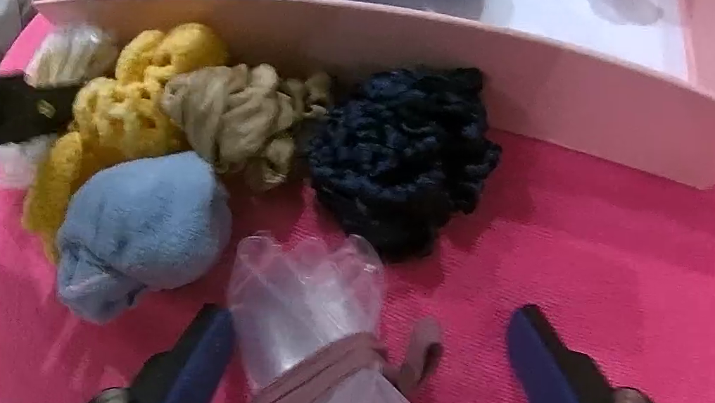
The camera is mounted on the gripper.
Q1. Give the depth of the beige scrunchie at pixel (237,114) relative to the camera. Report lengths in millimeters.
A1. Approximately 116 mm.

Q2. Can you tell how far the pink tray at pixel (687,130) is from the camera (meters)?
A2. The camera is 0.098 m from the pink tray at pixel (687,130).

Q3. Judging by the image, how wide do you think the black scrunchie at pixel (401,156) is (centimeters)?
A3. I'd say 5.4 cm.

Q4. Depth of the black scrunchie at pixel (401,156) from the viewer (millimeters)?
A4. The black scrunchie at pixel (401,156) sits about 107 mm away.

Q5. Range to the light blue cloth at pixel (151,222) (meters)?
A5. Estimated at 0.102 m.

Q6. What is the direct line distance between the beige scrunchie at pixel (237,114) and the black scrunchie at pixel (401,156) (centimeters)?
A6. Roughly 4.7 cm.

